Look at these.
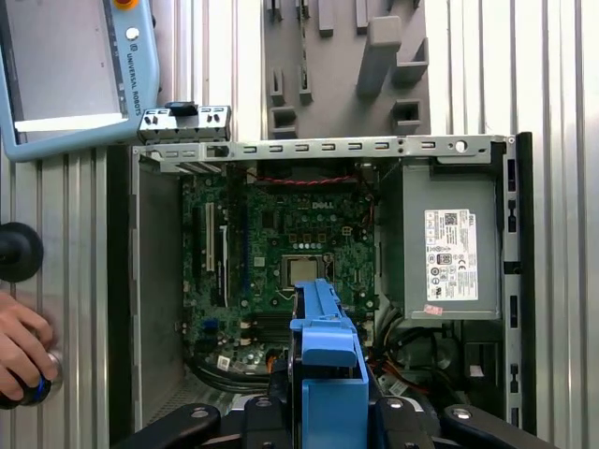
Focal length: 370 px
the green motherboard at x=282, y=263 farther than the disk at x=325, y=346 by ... 34.4 centimetres
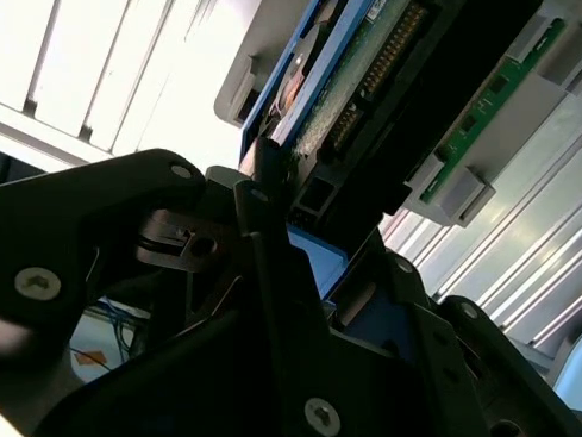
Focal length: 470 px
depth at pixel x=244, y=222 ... 10.3 centimetres
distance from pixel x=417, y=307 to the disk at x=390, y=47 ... 6.3 centimetres
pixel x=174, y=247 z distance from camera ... 11.0 centimetres
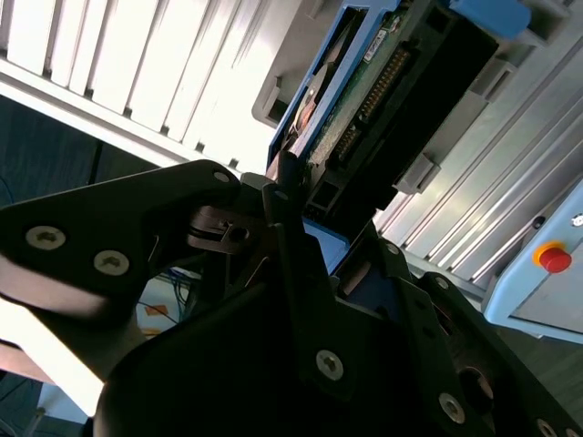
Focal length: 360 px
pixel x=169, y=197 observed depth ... 9.3 centimetres
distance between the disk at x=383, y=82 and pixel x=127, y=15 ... 30.6 centimetres
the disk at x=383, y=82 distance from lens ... 11.3 centimetres
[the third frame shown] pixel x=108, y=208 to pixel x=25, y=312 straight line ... 2.7 centimetres
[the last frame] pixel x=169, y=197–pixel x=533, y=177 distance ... 44.7 centimetres
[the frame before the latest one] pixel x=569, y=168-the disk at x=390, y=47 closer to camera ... the disk at x=390, y=47
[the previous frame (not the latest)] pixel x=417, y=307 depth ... 10.4 centimetres
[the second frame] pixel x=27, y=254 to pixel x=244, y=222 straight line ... 4.4 centimetres
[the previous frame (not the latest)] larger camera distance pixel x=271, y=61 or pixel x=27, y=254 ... pixel x=271, y=61
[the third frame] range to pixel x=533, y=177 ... 41.2 centimetres
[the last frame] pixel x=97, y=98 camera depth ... 35.9 centimetres
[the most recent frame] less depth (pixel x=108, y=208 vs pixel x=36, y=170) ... pixel x=108, y=208
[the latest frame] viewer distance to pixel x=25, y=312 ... 6.4 centimetres
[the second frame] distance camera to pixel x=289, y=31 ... 29.3 centimetres
